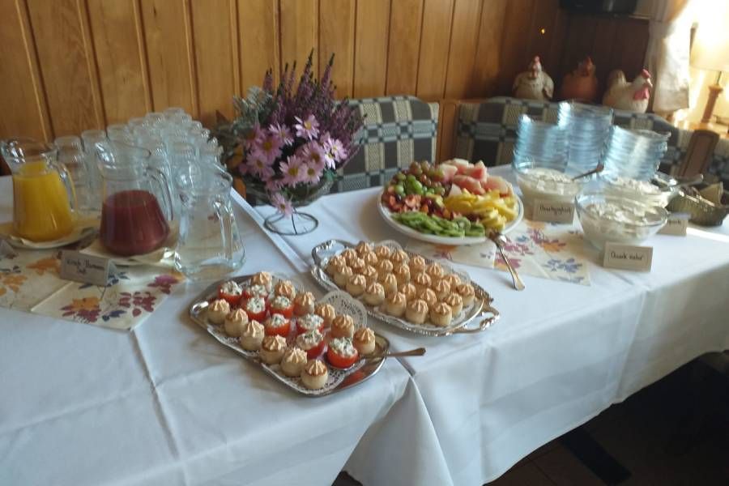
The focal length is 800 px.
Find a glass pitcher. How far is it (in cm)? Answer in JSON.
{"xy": [132, 200], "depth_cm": 166.2}
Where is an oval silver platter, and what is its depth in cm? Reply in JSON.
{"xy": [274, 370], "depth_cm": 143.7}
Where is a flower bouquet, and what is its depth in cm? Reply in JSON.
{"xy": [290, 143], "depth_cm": 174.8}
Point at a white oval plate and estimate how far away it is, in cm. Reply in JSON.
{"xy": [445, 240], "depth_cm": 186.5}
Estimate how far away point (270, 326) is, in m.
1.499
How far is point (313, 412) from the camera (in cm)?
138.4
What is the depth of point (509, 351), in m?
1.590
